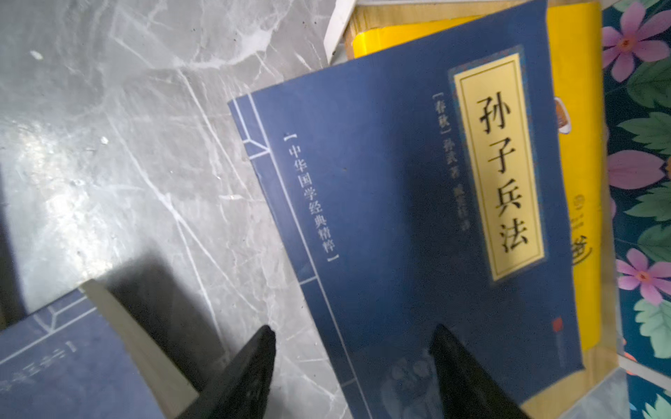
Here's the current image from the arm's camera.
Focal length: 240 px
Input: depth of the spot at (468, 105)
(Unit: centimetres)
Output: 9.9 cm
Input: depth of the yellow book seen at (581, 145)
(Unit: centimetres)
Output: 13.5 cm
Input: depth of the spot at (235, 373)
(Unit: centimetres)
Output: 7.5 cm
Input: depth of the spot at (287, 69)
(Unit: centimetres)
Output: 13.8 cm
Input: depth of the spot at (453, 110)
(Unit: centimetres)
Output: 9.8 cm
